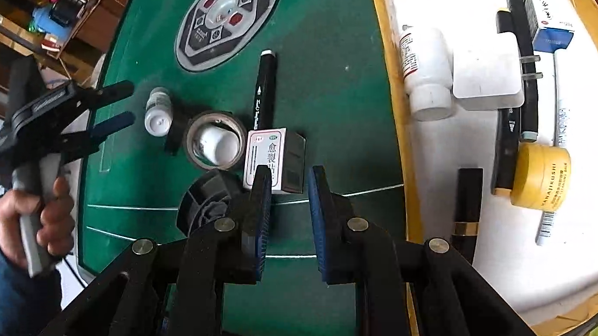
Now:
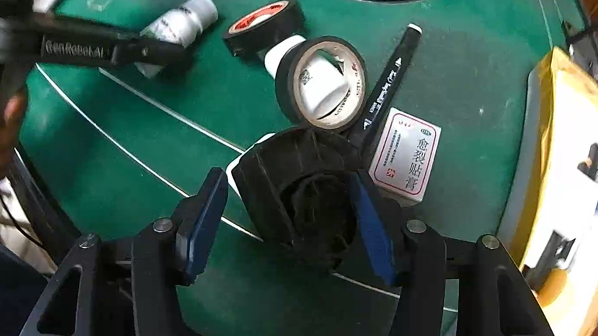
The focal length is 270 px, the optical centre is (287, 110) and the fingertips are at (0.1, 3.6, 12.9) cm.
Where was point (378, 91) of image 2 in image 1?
[254, 121]
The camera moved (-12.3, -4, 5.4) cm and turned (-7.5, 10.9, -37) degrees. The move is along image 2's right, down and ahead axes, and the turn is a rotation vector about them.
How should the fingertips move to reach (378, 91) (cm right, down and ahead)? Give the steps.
Same point in image 1: (254, 121)
Lens distortion: small
Without the rotation = (254, 121) rotated by (7.5, -10.9, 37) degrees = (214, 48)
Shift in x = 214 - 378 = -164 px
Pixels from centre = 214 - 287 = -73 px
Depth = (focal length * move right - pixels from centre * move ahead) / shift = (270 * (-12.3) - (-73) * 5.4) / (-164) = (-3321 - (-394.2)) / (-164) = -2926.8 / (-164) = 17.8 cm
Right of the camera ≈ 6.3 cm
Down from the camera ≈ -1.3 cm
From the fingertips = (right, down, depth) - fingertips = (6.3, -1.3, 17.8) - (0.1, 3.6, 12.9) = (6.2, -4.9, 4.9) cm
Between the fingers? no
